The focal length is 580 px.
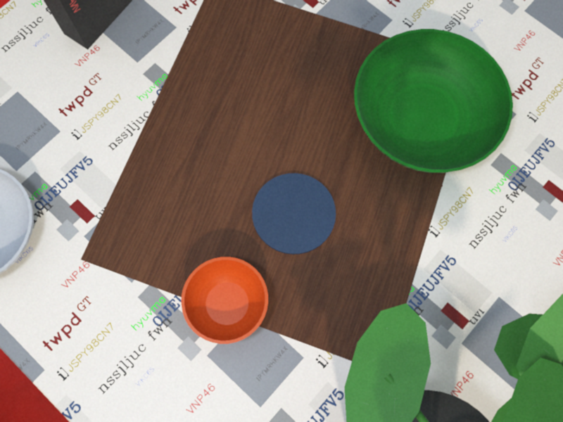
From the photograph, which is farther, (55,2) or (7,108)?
(7,108)

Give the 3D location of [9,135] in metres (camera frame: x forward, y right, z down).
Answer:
(0.634, -0.299, -0.083)

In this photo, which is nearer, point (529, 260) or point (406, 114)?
point (529, 260)

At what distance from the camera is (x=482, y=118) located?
62.9cm

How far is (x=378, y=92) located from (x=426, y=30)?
3.22 inches

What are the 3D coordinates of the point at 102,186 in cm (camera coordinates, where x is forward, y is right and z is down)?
(61.8, -19.2, -2.6)

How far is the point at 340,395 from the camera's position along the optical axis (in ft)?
1.84

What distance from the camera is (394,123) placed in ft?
2.09

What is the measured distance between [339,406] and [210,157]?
290 millimetres

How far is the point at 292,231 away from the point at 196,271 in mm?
110

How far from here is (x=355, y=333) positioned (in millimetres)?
577

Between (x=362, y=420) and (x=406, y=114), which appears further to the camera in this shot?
(x=406, y=114)

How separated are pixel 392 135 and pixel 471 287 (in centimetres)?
18.2

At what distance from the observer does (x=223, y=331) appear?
566mm

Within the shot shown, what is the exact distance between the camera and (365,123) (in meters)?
0.61

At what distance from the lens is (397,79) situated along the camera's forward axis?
649 mm

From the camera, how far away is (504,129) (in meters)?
0.59

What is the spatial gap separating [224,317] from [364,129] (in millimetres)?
238

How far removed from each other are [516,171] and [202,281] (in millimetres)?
358

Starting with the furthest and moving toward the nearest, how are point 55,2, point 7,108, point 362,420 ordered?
point 7,108, point 55,2, point 362,420

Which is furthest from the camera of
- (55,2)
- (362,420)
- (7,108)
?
(7,108)

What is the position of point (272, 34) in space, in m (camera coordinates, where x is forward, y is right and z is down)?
(0.673, -0.010, -0.207)

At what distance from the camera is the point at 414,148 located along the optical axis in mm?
629
